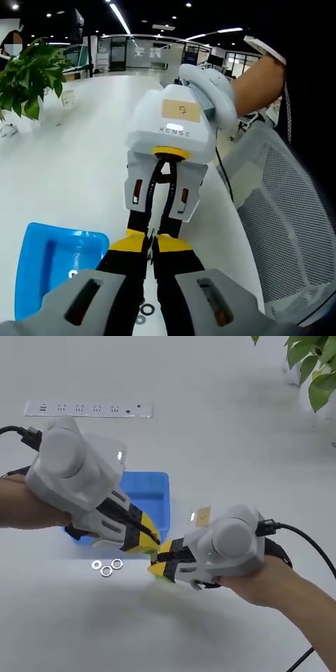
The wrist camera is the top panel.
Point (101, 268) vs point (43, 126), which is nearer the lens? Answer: Pretty sure it's point (101, 268).
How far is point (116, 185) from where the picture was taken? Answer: It's roughly 0.271 meters from the lens.
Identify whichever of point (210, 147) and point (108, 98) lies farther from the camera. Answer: Point (108, 98) is more distant.
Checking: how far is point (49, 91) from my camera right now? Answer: It's 0.818 meters away.
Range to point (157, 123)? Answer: 0.088 meters.
